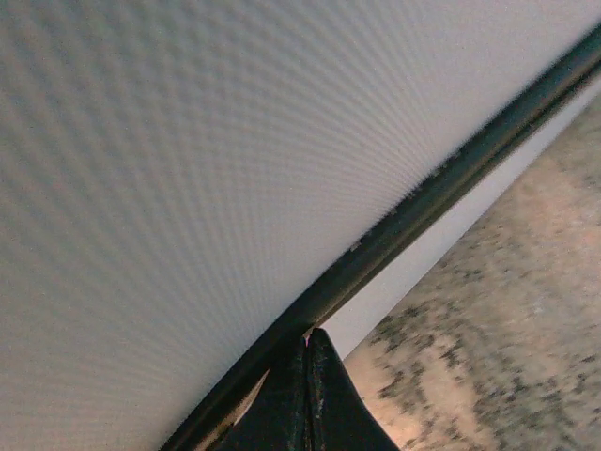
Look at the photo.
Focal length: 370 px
How far is the spot at pixel (454, 303) from where the picture was taken in m? A rough figure will do. 0.19
Can you tell how far the spot at pixel (305, 359) is from the camera in m? A rough figure will do. 0.08
How far is the spot at pixel (471, 363) from me, looking through this camera in m? A rough figure will do. 0.17
What's the range from the camera to the spot at pixel (435, 335) in m? A rough figure will do. 0.18
What is the depth separation between the spot at pixel (288, 334) and the spot at pixel (541, 323), the farther of the two in m? A rough figure will do. 0.09
How far does the camera sit from the spot at pixel (465, 248) in m? A rough figure will do. 0.20
What is the distance between the spot at pixel (454, 303) and the spot at pixel (465, 248), measured point to point in m? A rough figure will do. 0.03
how far is the spot at pixel (435, 335) from the spot at pixel (541, 323) in real life
Use m. A rough figure will do. 0.05
